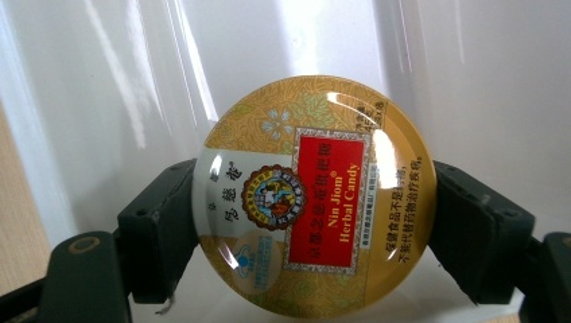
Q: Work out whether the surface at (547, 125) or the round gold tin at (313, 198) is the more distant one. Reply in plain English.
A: Of the surface at (547, 125) and the round gold tin at (313, 198), the one with the larger depth is the surface at (547, 125).
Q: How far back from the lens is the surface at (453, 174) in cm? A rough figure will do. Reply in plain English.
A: Looking through the camera, the surface at (453, 174) is about 9 centimeters away.
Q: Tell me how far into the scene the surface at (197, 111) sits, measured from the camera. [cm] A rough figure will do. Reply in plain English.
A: From where the picture was taken, the surface at (197, 111) is about 19 centimeters away.
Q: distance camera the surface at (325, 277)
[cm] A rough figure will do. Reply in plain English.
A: The surface at (325, 277) sits 9 centimeters from the camera.
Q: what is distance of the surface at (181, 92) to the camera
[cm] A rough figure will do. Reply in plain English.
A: The photo places the surface at (181, 92) at a depth of 19 centimeters.
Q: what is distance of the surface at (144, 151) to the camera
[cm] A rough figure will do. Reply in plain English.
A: In camera coordinates, the surface at (144, 151) has a depth of 19 centimeters.
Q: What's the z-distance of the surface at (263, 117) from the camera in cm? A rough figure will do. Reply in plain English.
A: The camera's distance to the surface at (263, 117) comes out to 8 centimeters.
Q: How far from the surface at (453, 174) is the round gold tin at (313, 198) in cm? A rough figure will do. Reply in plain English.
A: Going straight from the round gold tin at (313, 198) to the surface at (453, 174) covers 4 centimeters.
